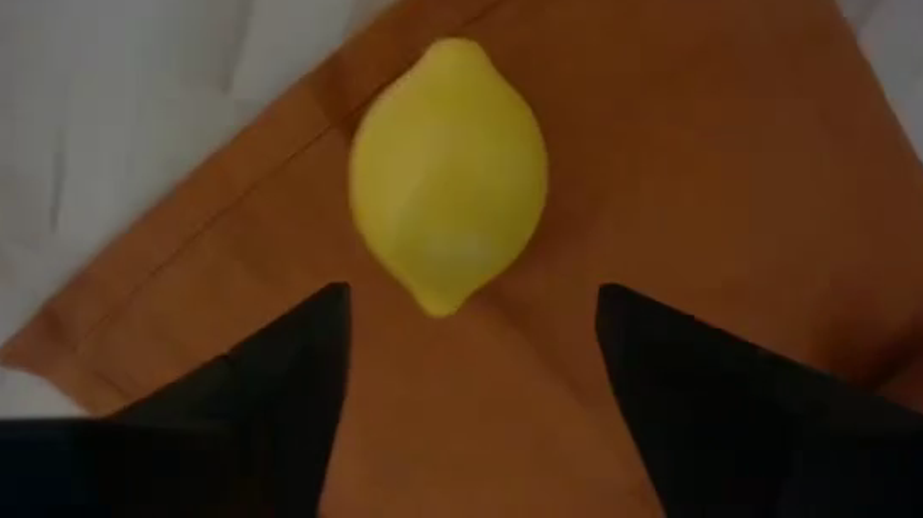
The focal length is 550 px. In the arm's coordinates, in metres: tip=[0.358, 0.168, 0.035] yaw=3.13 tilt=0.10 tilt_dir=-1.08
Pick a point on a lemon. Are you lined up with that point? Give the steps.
Lemon: pixel (449, 176)
Where the gripper would land: (475, 290)
Error right in the image: about -0.005 m
Error up in the image: about 0.027 m
Image right, in the arm's axes = (cos(yaw), sin(yaw)) = (cos(3.13), sin(3.13)) = (-1.000, 0.012)
Image up, in the arm's axes = (-sin(yaw), cos(yaw)) = (-0.012, -1.000)
Move = error right * image right + error up * image up = -0.005 * (-1.000, 0.012) + 0.027 * (-0.012, -1.000) = (0.005, -0.027) m
Goal = tip + move = (0.358, 0.168) + (0.005, -0.027) = (0.363, 0.141) m
Distance to move = sqrt(0.005^2 + (-0.027)^2) = 0.027 m
Lined up (within 0.02 m)? 0.027 >= 0.02, so no
